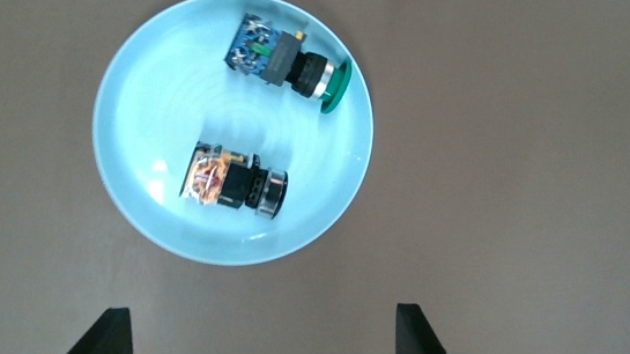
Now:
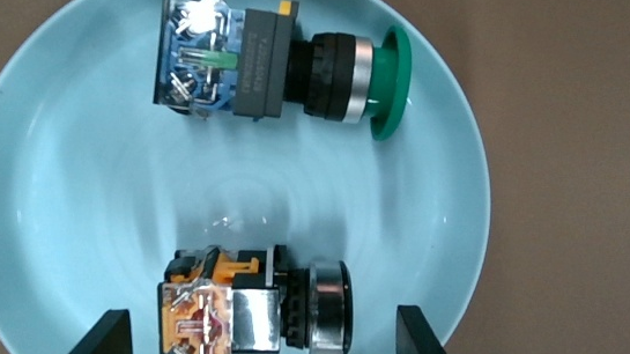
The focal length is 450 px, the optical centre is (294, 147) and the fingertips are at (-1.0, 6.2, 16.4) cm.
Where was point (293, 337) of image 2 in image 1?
[251, 198]
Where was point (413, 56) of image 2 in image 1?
[351, 77]
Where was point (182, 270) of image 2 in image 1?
[203, 148]
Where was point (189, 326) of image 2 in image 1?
[201, 177]
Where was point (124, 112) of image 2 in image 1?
[194, 59]
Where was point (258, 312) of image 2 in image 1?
[239, 180]
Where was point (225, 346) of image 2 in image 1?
[216, 193]
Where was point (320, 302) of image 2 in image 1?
[270, 186]
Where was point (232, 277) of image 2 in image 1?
[229, 159]
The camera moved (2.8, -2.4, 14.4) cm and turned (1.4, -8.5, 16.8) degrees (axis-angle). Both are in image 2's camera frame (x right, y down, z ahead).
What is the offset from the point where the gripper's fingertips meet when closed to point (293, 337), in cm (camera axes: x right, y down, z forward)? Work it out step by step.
Match in image 1: (251, 198)
Lens distortion: small
With the camera's turn undone = (251, 198) rotated by (-1.4, 8.5, -16.8) degrees = (335, 210)
Disparity in y = 210 − 337 = -127 px
Pixels from centre = 210 − 147 = 63 px
Depth = (focal length × move down − pixels from centre × move ahead) ÷ disparity = (450 × (-2.4) − 63 × 14.4) ÷ (-127) = (-1080 − 907.2) ÷ (-127) = -1987.2 ÷ (-127) = 15.6 cm
Right of the camera = (x − centre x) × depth ÷ focal length = (293 − 294) × 15.6 ÷ 450 = 0.0 cm
Down from the camera = (y − centre y) × depth ÷ focal length = (337 − 147) × 15.6 ÷ 450 = 6.6 cm
Offset = (right, down, depth) − fingertips = (0.0, 6.6, 15.6) − (-1.0, 6.2, 16.4) = (1.0, 0.4, -0.8) cm
If I closed now, would that point be between the fingertips? yes
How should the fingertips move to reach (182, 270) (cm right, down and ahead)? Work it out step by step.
Match in image 1: (203, 148)
Lens distortion: small
With the camera's turn undone = (203, 148) rotated by (-1.4, 8.5, -16.8) degrees = (276, 175)
Disparity in y = 175 − 270 = -95 px
Pixels from centre = 175 − 147 = 28 px
Depth = (focal length × move down − pixels from centre × move ahead) ÷ disparity = (450 × (-2.4) − 28 × 14.4) ÷ (-95) = (-1080 − 403.2) ÷ (-95) = -1483.2 ÷ (-95) = 15.6 cm
Right of the camera = (x − centre x) × depth ÷ focal length = (182 − 294) × 15.6 ÷ 450 = -3.9 cm
Down from the camera = (y − centre y) × depth ÷ focal length = (270 − 147) × 15.6 ÷ 450 = 4.3 cm
Offset = (right, down, depth) − fingertips = (-3.9, 4.3, 15.6) − (-1.0, 6.2, 16.4) = (-2.9, -1.9, -0.8) cm
If I closed now, would that point be between the fingertips? no
